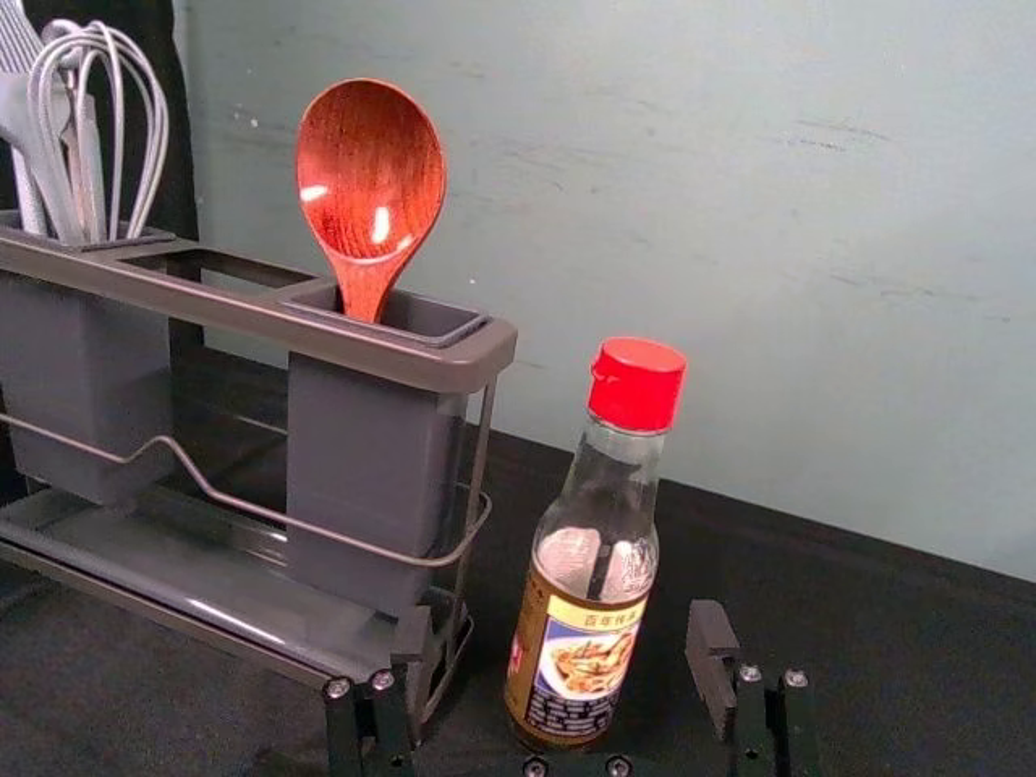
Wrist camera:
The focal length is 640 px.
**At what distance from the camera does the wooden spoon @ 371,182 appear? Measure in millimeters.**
~249 millimeters

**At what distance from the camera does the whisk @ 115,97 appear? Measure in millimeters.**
~248 millimeters

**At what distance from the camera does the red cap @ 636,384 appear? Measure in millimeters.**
~197 millimeters

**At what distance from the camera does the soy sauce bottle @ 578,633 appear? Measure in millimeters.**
~224 millimeters

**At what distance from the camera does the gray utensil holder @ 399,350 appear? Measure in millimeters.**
~202 millimeters

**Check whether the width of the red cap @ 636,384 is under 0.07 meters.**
Yes

